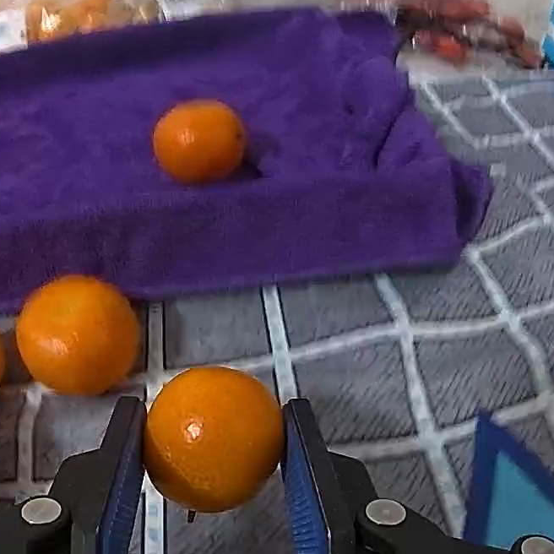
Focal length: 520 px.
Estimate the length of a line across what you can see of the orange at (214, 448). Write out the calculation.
Physical span ≈ 3.2 cm
Endpoints: (214, 366), (214, 513)
Span in the image = 513 - 366 = 147 px
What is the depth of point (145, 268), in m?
0.182
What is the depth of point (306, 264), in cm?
18.3
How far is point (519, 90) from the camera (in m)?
0.264
